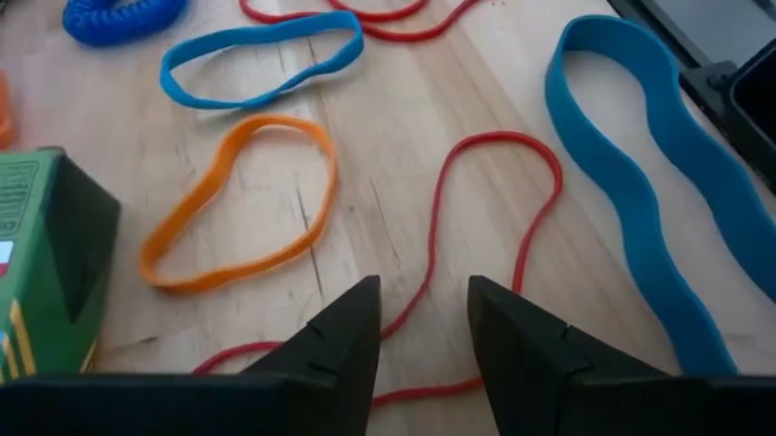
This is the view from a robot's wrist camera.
Q: Would the test x > width / 2 evaluate to true for the blue coil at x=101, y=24?
A: no
Q: A gripper sweeps horizontally across the image from the left edge to the right edge. Which does it pass first, the red strip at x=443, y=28 or the blue coil?
A: the blue coil
